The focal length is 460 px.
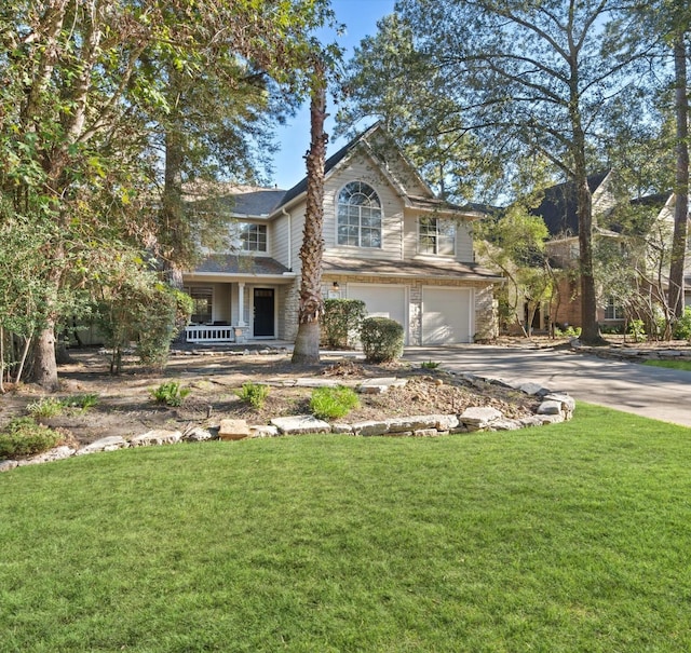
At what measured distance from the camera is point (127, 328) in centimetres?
820

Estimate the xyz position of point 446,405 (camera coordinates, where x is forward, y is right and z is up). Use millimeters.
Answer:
(6316, 1374, -1073)

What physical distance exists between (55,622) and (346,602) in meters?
1.34

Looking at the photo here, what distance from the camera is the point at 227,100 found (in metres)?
9.35

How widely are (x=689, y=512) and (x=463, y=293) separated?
16.4 meters

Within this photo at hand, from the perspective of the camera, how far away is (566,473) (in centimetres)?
389

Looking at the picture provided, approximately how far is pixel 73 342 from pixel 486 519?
14.4 meters

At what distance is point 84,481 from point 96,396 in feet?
8.05

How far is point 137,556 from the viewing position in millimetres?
2693

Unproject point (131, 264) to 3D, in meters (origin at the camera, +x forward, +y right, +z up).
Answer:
(6.09, -2.81, 0.81)

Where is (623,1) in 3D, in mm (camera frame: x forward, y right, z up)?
(13445, 8056, 9417)

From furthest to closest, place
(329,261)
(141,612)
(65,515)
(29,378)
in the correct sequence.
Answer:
(329,261) > (29,378) > (65,515) > (141,612)

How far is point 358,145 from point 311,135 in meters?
6.64

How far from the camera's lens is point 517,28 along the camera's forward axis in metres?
14.9

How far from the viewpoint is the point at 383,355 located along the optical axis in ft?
32.7

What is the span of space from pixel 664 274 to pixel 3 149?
2668 centimetres

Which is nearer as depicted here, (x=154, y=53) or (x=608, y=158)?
(x=154, y=53)

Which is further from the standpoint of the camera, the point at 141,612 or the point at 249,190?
the point at 249,190

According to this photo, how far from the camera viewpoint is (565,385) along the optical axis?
880 cm

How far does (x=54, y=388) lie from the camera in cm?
675

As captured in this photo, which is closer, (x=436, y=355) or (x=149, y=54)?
(x=149, y=54)

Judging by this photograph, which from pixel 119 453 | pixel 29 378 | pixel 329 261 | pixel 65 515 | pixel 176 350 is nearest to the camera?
pixel 65 515

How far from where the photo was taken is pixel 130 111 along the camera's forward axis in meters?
7.27
